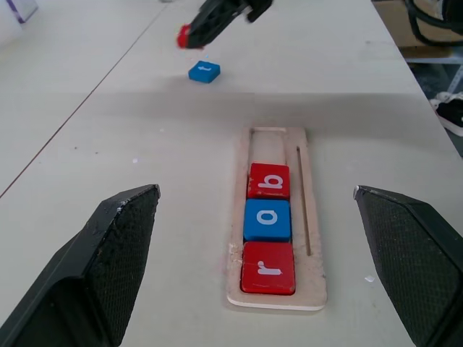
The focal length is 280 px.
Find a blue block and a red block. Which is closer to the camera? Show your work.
Blue block: at (205, 71), depth: about 34.1 cm
Red block: at (268, 268), depth: about 17.2 cm
Comparison: 17.2 < 34.1
Answer: red block
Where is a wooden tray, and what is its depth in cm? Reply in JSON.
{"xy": [313, 239], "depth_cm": 18.9}
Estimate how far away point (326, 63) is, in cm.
36.4
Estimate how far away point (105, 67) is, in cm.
37.8
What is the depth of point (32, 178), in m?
0.24
